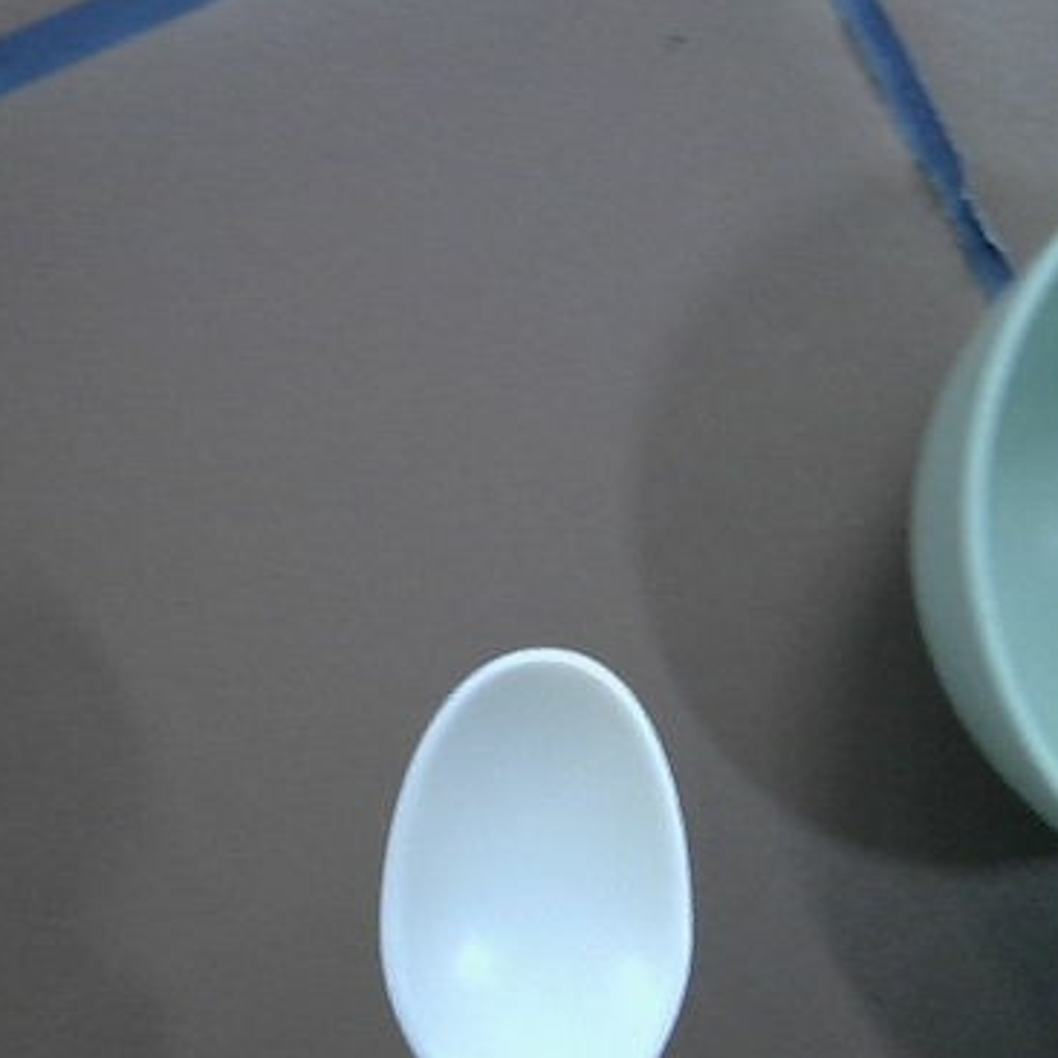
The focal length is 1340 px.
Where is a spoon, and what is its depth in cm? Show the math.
Pixel: (536, 929)
Endpoints: (383, 959), (689, 959)
Apparent size = 689 − 383 = 306 px
True size ≈ 3.4 cm
Distance from the camera = focal length × true size / apparent size = 1340 × 3.4 / 306 = 14.9 cm
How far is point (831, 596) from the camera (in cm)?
26.1
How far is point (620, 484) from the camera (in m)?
0.256
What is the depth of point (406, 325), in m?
0.252
